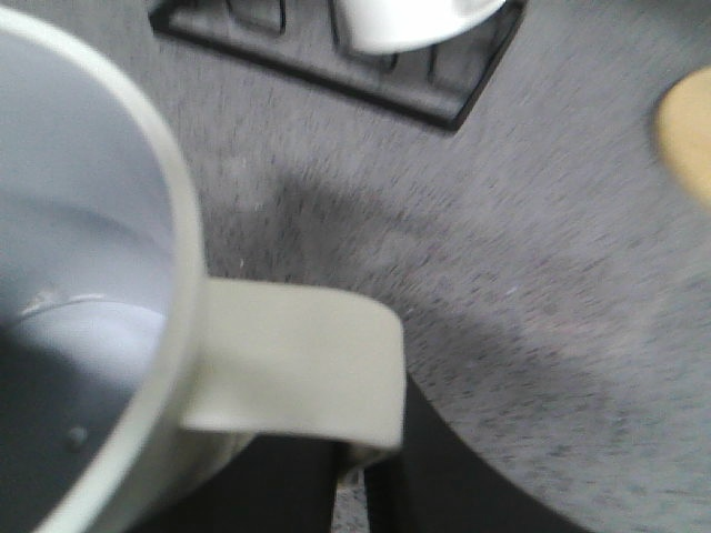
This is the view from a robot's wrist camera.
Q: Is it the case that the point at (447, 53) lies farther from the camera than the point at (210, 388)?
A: Yes.
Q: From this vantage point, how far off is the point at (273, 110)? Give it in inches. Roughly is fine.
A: 13 in.
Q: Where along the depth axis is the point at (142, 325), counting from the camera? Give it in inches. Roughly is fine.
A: 6 in.
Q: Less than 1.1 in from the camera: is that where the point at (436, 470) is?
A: No.
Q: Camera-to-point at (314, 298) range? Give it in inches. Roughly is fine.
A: 3 in.
